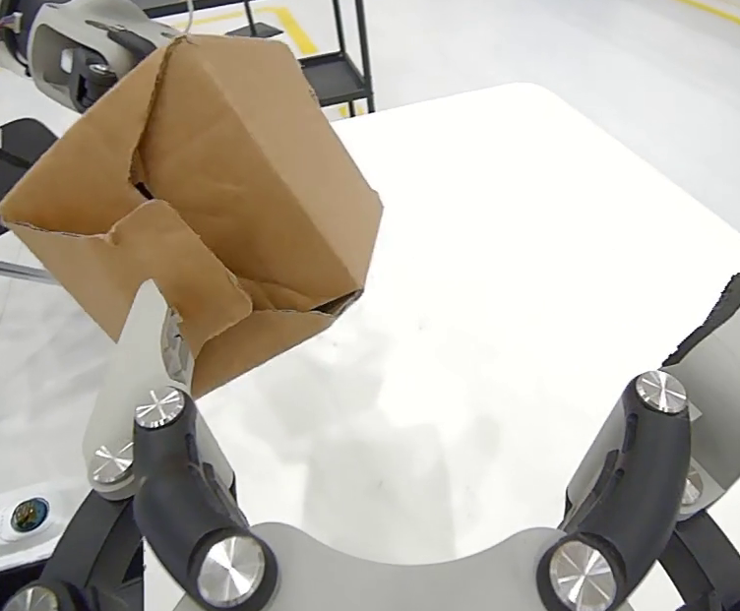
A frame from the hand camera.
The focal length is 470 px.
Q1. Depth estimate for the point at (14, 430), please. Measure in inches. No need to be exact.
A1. 46

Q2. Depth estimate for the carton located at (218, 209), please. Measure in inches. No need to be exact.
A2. 6

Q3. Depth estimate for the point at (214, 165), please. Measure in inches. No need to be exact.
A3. 6

